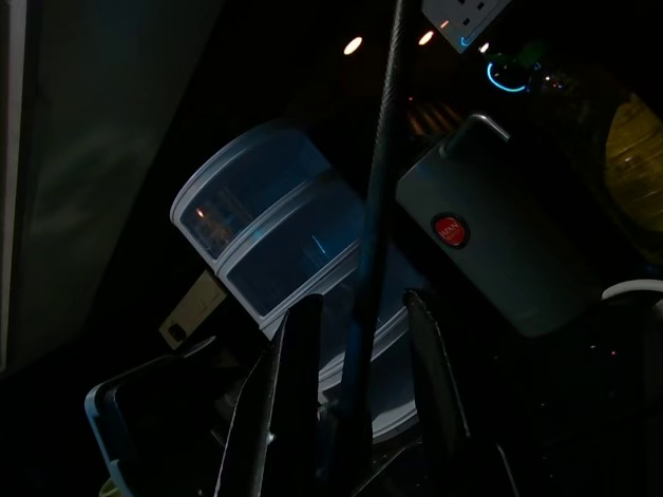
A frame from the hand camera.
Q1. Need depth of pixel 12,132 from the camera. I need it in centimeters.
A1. 54.4 centimeters.

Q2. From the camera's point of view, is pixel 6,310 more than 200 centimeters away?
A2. No.

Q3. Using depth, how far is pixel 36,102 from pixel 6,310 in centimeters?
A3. 71.4 centimeters.

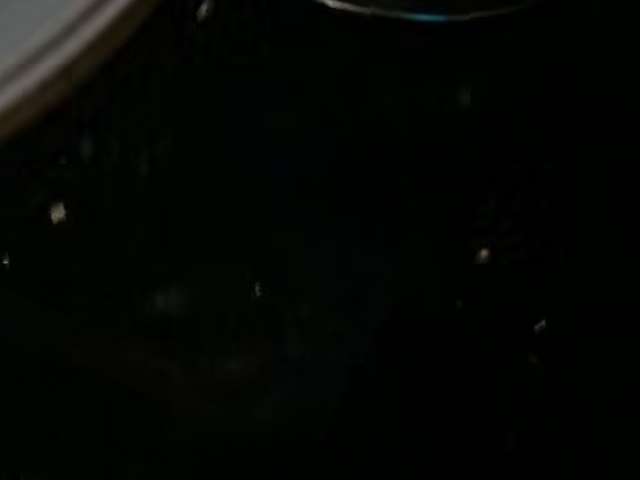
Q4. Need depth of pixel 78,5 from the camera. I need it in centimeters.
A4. 15.1 centimeters.

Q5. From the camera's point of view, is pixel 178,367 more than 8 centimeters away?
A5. Yes.

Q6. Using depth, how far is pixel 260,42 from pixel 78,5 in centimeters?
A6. 5.1 centimeters.

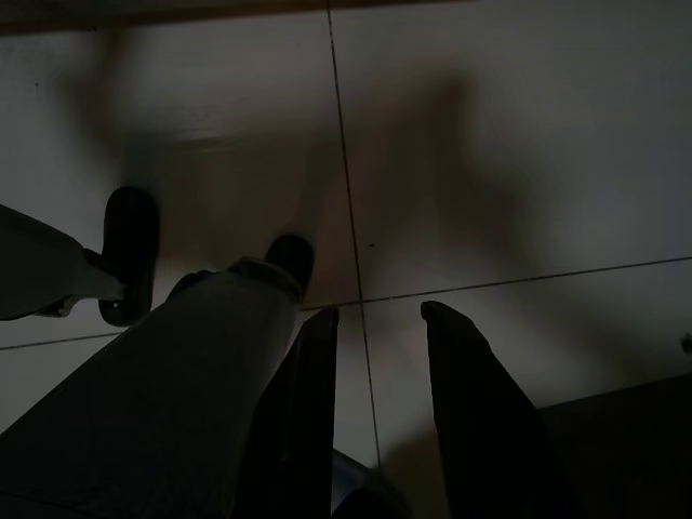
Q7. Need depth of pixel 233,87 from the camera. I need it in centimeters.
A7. 61.8 centimeters.

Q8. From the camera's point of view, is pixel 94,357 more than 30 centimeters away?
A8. No.

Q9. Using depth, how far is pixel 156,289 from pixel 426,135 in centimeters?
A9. 45.7 centimeters.

